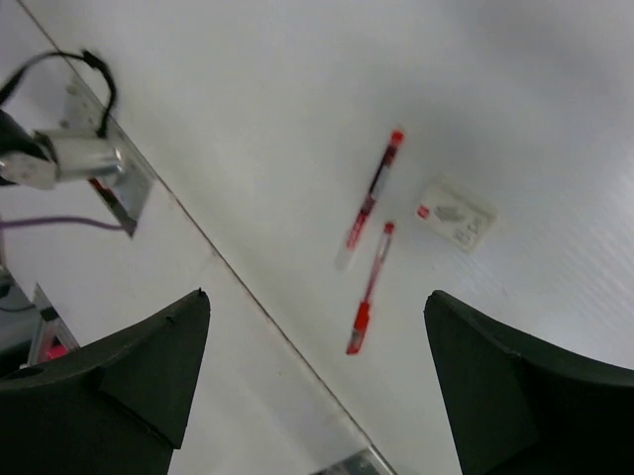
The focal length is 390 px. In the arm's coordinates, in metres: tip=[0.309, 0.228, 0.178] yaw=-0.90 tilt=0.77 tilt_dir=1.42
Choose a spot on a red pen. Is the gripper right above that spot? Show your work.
Red pen: at (362, 321)
Going straight down, the gripper lands at: (450, 207)
Offset right in the image ≈ -0.077 m
Offset up in the image ≈ -0.126 m
Image right, in the arm's axes = (cos(yaw), sin(yaw)) = (cos(-0.90), sin(-0.90)) = (0.622, -0.783)
Image up, in the arm's axes = (-sin(yaw), cos(yaw)) = (0.783, 0.622)
Move = offset right × image right + offset up × image up = -0.077 × (0.622, -0.783) + (-0.126) × (0.783, 0.622) = (-0.147, -0.018) m
New position = tip + move = (0.309, 0.228) + (-0.147, -0.018) = (0.162, 0.210) m
Length of the move = √((-0.147)² + (-0.018)²) = 0.148 m
Lined up (within 0.02 m)? 0.148 ≥ 0.02, so no
